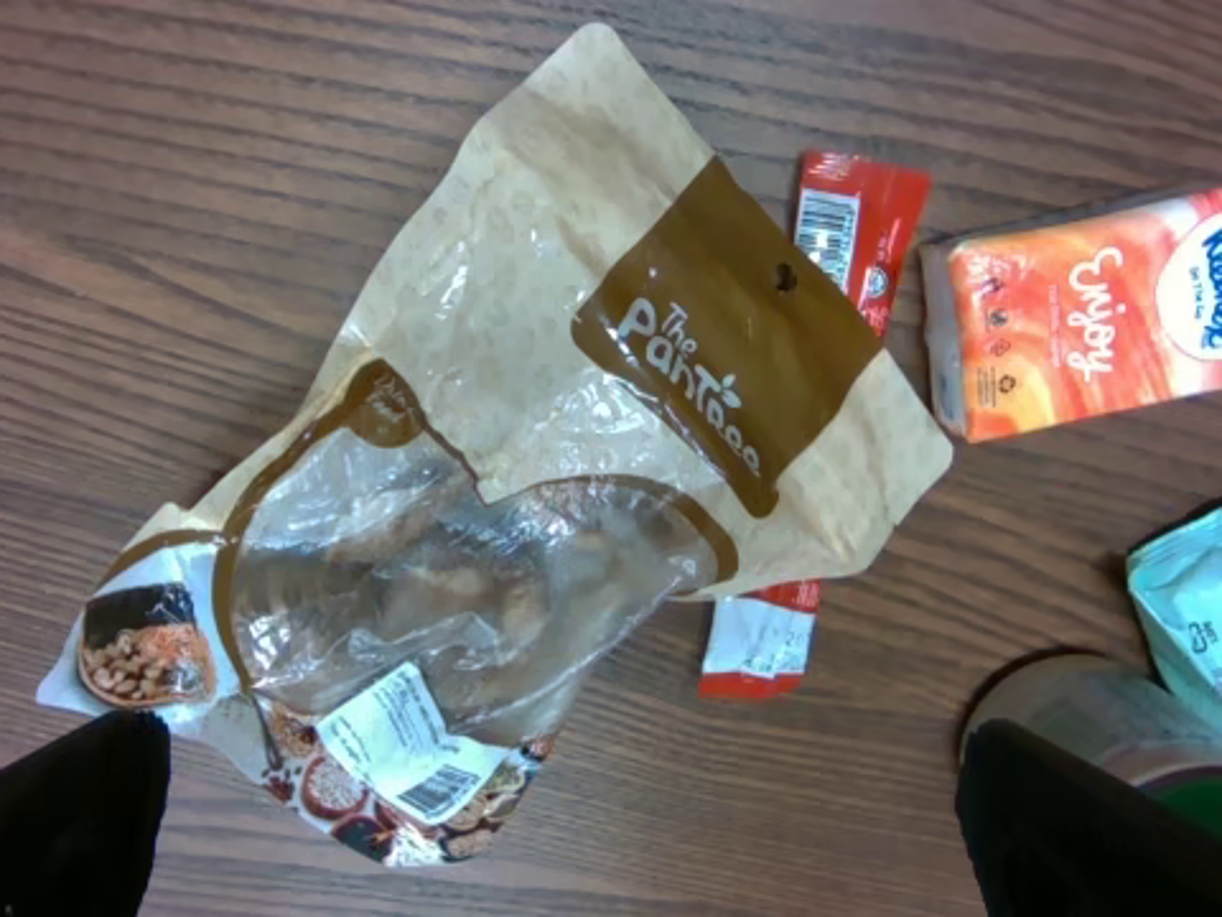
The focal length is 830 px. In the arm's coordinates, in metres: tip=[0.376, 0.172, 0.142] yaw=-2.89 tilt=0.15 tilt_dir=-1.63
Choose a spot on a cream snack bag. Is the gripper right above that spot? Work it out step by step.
Cream snack bag: pixel (612, 429)
Going straight down, the gripper lands at: (549, 463)
Error right in the image ≈ 0.015 m
Error up in the image ≈ 0.011 m
Image right, in the arm's axes = (cos(yaw), sin(yaw)) = (cos(-2.89), sin(-2.89)) = (-0.969, -0.249)
Image up, in the arm's axes = (-sin(yaw), cos(yaw)) = (0.249, -0.969)
Move = error right × image right + error up × image up = 0.015 × (-0.969, -0.249) + 0.011 × (0.249, -0.969) = (-0.012, -0.014) m
Goal = tip + move = (0.376, 0.172) + (-0.012, -0.014) = (0.364, 0.158) m
Length of the move = √((-0.012)² + (-0.014)²) = 0.018 m
Lined up (within 0.02 m)? 0.018 < 0.02, so yes
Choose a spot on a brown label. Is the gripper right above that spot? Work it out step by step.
Brown label: pixel (719, 322)
Going straight down, the gripper lands at: (549, 463)
Error right in the image ≈ 0.041 m
Error up in the image ≈ 0.035 m
Image right, in the arm's axes = (cos(yaw), sin(yaw)) = (cos(-2.89), sin(-2.89)) = (-0.969, -0.249)
Image up, in the arm's axes = (-sin(yaw), cos(yaw)) = (0.249, -0.969)
Move = error right × image right + error up × image up = 0.041 × (-0.969, -0.249) + 0.035 × (0.249, -0.969) = (-0.031, -0.044) m
Goal = tip + move = (0.376, 0.172) + (-0.031, -0.044) = (0.345, 0.128) m
Length of the move = √((-0.031)² + (-0.044)²) = 0.054 m
Lined up (within 0.02 m)? 0.054 ≥ 0.02, so no
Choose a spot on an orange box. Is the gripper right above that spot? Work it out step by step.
Orange box: pixel (1093, 304)
Going straight down, the gripper lands at: (549, 463)
Error right in the image ≈ 0.134 m
Error up in the image ≈ 0.040 m
Image right, in the arm's axes = (cos(yaw), sin(yaw)) = (cos(-2.89), sin(-2.89)) = (-0.969, -0.249)
Image up, in the arm's axes = (-sin(yaw), cos(yaw)) = (0.249, -0.969)
Move = error right × image right + error up × image up = 0.134 × (-0.969, -0.249) + 0.040 × (0.249, -0.969) = (-0.120, -0.072) m
Goal = tip + move = (0.376, 0.172) + (-0.120, -0.072) = (0.256, 0.100) m
Length of the move = √((-0.120)² + (-0.072)²) = 0.140 m
Lined up (within 0.02 m)? 0.140 ≥ 0.02, so no
